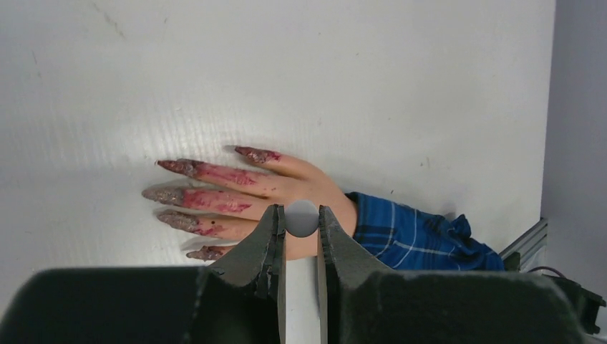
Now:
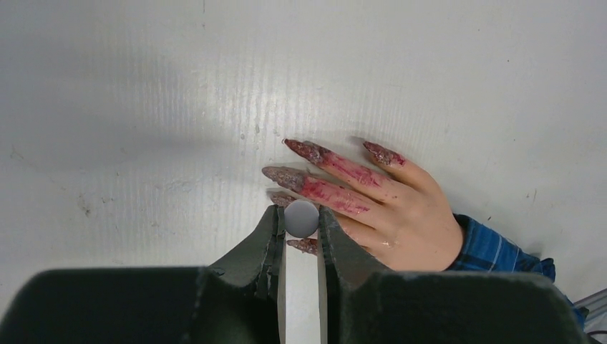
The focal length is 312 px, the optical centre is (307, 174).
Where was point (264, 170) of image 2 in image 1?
[143, 193]
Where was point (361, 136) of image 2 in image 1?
[232, 144]
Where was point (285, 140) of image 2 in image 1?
[157, 162]
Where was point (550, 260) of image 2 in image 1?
[462, 216]
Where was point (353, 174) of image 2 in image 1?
[229, 177]
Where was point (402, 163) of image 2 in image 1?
[278, 158]
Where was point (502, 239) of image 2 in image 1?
[394, 205]
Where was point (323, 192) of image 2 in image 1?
[203, 199]
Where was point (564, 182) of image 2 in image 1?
[451, 145]
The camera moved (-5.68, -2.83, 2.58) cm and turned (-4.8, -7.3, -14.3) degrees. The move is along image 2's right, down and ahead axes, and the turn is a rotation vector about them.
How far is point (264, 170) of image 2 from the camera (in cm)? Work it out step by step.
Same point in image 1: (143, 193)
Lens distortion: small
Without the rotation = (143, 193) rotated by (4.8, 7.3, 14.3) degrees = (193, 133)
Disparity in x = 193 - 264 = -71 px
Pixels from centre = 193 - 307 = -114 px
Depth = (focal length * move right - pixels from centre * move ahead) / disparity = (312 * (-5.68) - (-114) * 2.58) / (-71) = (-1772.16 - (-294.12)) / (-71) = -1478.04 / (-71) = 20.8 cm
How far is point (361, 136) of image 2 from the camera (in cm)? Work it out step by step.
Same point in image 1: (232, 144)
Lens distortion: small
Without the rotation = (232, 144) rotated by (4.8, 7.3, 14.3) degrees = (285, 106)
Disparity in x = 285 - 361 = -76 px
Pixels from centre = 285 - 307 = -22 px
Depth = (focal length * move right - pixels from centre * move ahead) / disparity = (312 * (-5.68) - (-22) * 2.58) / (-76) = (-1772.16 - (-56.76)) / (-76) = -1715.4 / (-76) = 22.6 cm
